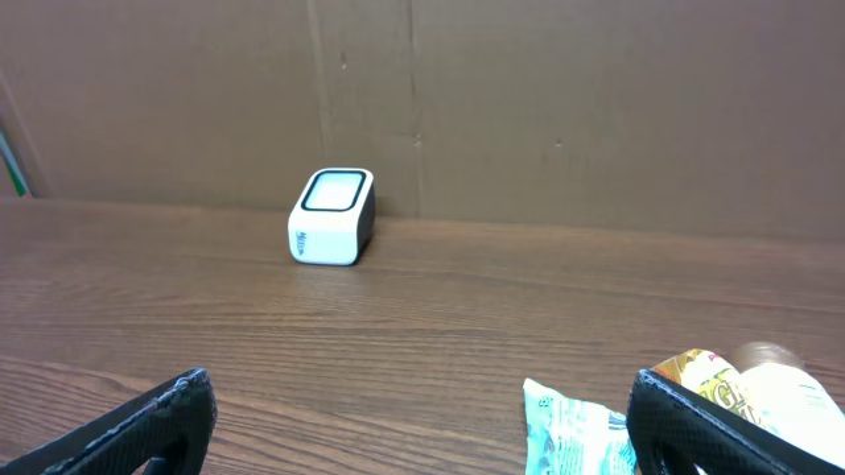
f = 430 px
Under 40 centimeters from my fingertips to the teal packet? (Y/N)
=> Y
